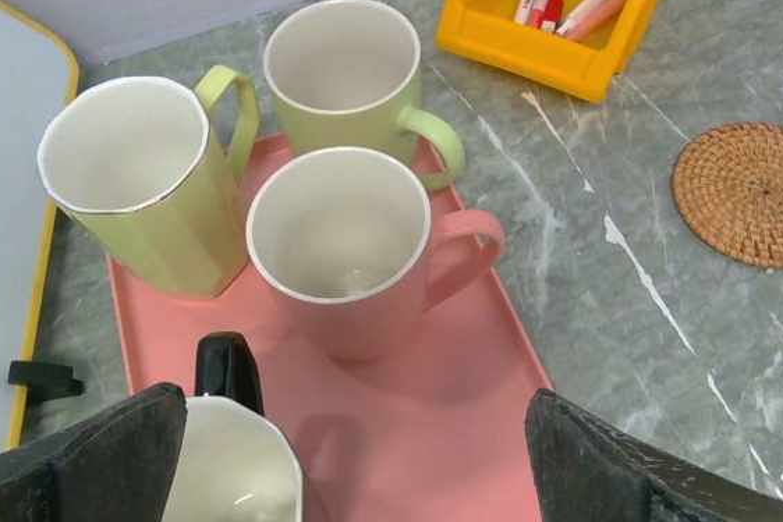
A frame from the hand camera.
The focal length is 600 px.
* **approach-axis distance from the jaw tips to the pale pink cup located at (346, 238):** 6 in
* **the woven-textured disc located at (765, 192) separation from fingertips:** 14 in
* **tool tip to the pink tray located at (404, 425):** 7 in
* **the pale pink cup located at (346, 238) L/R of the gripper:** left
